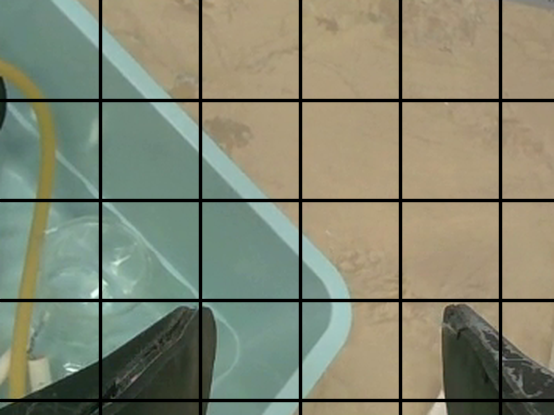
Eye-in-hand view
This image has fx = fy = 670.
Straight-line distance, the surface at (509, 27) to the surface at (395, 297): 38.3 centimetres.
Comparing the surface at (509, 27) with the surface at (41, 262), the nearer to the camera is the surface at (41, 262).
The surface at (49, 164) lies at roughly 36.1 centimetres from the camera.
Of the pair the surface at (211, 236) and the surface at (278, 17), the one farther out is the surface at (278, 17).
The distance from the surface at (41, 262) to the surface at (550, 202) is 47.6 centimetres.
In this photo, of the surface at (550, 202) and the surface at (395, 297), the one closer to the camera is the surface at (395, 297).
